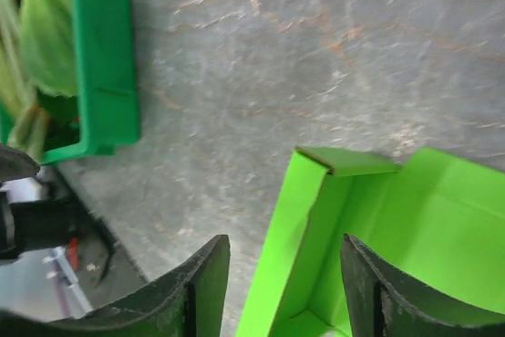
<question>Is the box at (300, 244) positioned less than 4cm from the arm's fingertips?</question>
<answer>yes</answer>
